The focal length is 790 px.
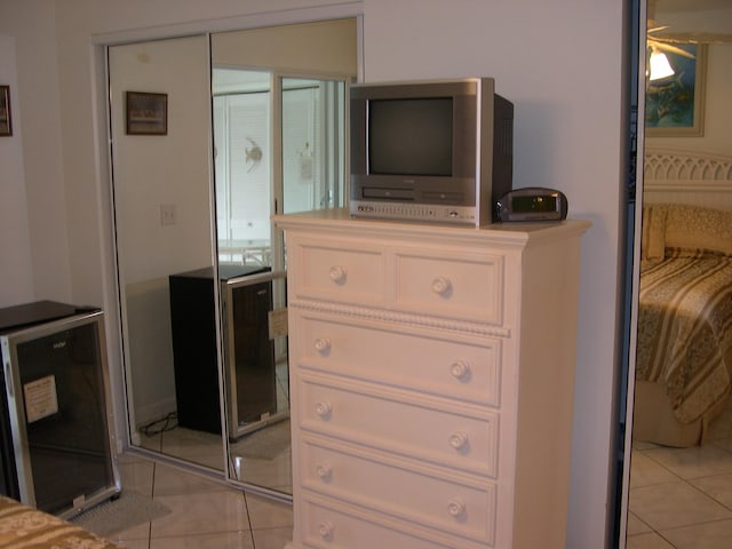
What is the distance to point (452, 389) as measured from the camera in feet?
7.06

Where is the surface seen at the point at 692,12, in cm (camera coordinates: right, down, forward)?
(93, -75, 224)

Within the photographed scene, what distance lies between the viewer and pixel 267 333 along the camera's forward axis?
11.0ft

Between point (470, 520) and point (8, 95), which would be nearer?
point (470, 520)

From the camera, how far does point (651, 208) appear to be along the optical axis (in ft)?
7.79

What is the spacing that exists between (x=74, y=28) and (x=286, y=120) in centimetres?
123

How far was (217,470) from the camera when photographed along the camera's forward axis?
3.55 meters

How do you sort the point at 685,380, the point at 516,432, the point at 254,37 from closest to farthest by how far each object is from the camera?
1. the point at 516,432
2. the point at 685,380
3. the point at 254,37

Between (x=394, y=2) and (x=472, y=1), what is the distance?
30 cm

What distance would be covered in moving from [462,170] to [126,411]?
7.86 feet

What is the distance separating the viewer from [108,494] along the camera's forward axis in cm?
331

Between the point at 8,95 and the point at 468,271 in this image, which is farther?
the point at 8,95

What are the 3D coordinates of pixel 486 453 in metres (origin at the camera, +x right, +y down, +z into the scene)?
(0.33, 0.48, 2.12)

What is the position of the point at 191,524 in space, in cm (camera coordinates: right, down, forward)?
(-70, 100, 314)

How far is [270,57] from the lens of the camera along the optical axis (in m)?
3.10

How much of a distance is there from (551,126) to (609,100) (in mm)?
190

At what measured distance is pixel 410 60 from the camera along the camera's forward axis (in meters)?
2.69

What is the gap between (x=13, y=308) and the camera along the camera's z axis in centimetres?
332

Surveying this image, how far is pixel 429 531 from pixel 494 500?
0.83ft

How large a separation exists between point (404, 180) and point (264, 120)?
1121mm

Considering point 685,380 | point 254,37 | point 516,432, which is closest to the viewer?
point 516,432

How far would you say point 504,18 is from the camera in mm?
2494
